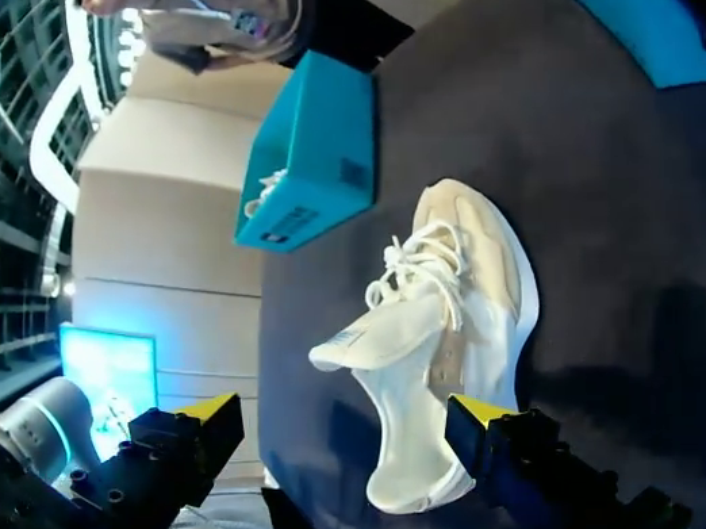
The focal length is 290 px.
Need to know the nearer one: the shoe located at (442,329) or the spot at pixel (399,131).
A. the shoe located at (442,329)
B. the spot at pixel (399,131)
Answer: A
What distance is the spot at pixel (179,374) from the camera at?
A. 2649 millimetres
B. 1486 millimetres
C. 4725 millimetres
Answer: B
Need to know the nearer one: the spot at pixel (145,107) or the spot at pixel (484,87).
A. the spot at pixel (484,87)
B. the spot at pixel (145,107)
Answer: A
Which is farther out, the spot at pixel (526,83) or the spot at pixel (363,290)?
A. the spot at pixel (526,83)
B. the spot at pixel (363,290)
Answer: B
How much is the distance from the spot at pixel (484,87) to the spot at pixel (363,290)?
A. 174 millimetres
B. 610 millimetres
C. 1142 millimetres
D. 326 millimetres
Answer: D
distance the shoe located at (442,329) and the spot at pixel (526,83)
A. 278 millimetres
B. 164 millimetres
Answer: A
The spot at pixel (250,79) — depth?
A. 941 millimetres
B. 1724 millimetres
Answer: B
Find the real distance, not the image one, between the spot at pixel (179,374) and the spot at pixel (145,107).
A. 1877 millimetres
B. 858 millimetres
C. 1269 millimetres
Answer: A
